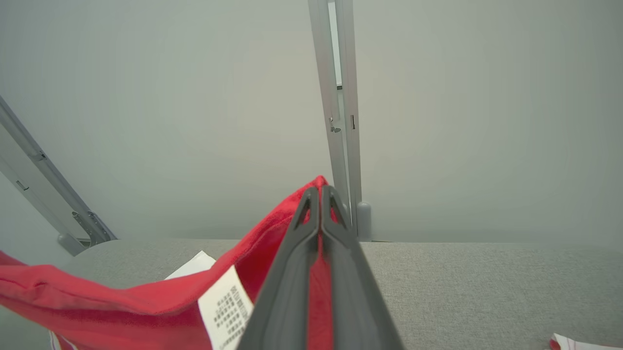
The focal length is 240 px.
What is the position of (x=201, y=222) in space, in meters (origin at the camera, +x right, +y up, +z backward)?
(-0.396, -0.174, -0.866)

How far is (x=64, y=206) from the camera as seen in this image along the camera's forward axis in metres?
0.840

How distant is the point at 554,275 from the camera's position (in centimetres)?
33.1

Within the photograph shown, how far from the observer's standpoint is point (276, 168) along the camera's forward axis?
0.692 meters

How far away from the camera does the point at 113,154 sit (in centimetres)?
75.2

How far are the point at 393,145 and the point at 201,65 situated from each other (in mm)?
503

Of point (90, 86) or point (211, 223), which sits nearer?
point (90, 86)

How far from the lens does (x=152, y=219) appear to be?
898 millimetres

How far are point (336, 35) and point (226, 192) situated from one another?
54.8cm

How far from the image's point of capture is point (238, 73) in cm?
56.1

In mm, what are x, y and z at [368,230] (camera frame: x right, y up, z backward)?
(184, -178, -771)

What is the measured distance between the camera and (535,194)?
60.9 cm

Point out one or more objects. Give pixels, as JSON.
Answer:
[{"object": "red-and-white scrap", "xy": [583, 342]}]

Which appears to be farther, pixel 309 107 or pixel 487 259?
pixel 309 107

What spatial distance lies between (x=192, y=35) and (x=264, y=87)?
0.629ft

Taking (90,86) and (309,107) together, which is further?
(90,86)

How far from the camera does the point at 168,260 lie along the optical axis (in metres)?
0.445

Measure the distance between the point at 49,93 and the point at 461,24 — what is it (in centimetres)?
107.9
